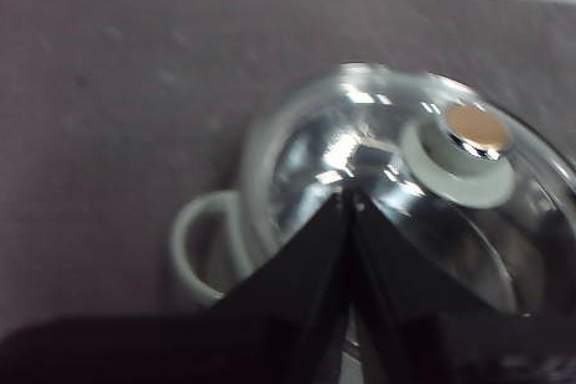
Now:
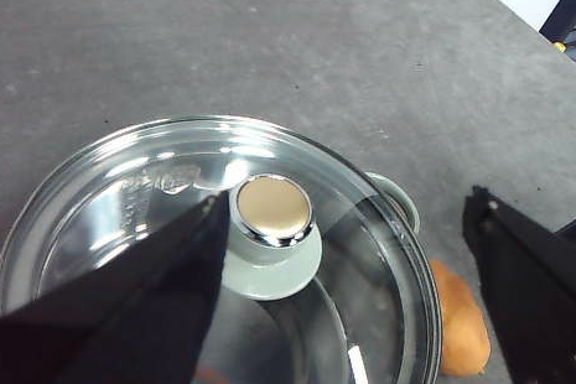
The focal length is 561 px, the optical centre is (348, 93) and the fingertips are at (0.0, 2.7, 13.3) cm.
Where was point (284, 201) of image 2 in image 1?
[485, 127]
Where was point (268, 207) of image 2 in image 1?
[470, 126]
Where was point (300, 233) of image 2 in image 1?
[495, 153]
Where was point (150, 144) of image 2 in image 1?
[366, 85]
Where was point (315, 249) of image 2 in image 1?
[503, 180]
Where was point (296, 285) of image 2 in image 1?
[483, 200]
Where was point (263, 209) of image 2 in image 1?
[466, 126]
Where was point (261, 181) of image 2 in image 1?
[467, 107]
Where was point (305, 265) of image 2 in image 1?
[492, 187]
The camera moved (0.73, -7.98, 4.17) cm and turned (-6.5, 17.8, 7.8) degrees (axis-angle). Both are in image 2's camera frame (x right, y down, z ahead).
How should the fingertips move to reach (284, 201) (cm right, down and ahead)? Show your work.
Same point in image 1: (485, 127)
Lens distortion: small
Corrected for the turn = (485, 127) rotated by (6.5, -17.8, -7.8) degrees = (307, 56)
Disparity in y = 56 − 201 = -145 px
Pixels from centre = 56 − 93 = -37 px
Depth = (focal length × move down − pixels from centre × move ahead) ÷ disparity = (561 × (-7.98) − (-37) × 4.17) ÷ (-145) = (-4476.78 − (-154.29)) ÷ (-145) = -4322.49 ÷ (-145) = 29.8 cm
Right of the camera = (x − centre x) × depth ÷ focal length = (284 − 348) × 29.8 ÷ 561 = -3.4 cm
Down from the camera = (y − centre y) × depth ÷ focal length = (201 − 93) × 29.8 ÷ 561 = 5.7 cm
From the fingertips = (right, down, depth) − fingertips = (-3.4, 5.7, 29.8) − (0.0, 2.7, 13.3) = (-3.4, 3.0, 16.5) cm
Would the fingertips close on that exact spot? no
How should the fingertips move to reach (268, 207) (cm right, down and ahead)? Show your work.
Same point in image 1: (470, 126)
Lens distortion: small
Corrected for the turn = (470, 126) rotated by (6.5, -17.8, -7.8) degrees = (293, 57)
Disparity in y = 57 − 207 = -150 px
Pixels from centre = 57 − 93 = -36 px
Depth = (focal length × move down − pixels from centre × move ahead) ÷ disparity = (561 × (-7.98) − (-36) × 4.17) ÷ (-150) = (-4476.78 − (-150.12)) ÷ (-150) = -4326.66 ÷ (-150) = 28.8 cm
Right of the camera = (x − centre x) × depth ÷ focal length = (268 − 348) × 28.8 ÷ 561 = -4.1 cm
Down from the camera = (y − centre y) × depth ÷ focal length = (207 − 93) × 28.8 ÷ 561 = 5.9 cm
From the fingertips = (right, down, depth) − fingertips = (-4.1, 5.9, 28.8) − (0.0, 2.7, 13.3) = (-4.1, 3.2, 15.5) cm
Would the fingertips close on that exact spot? no
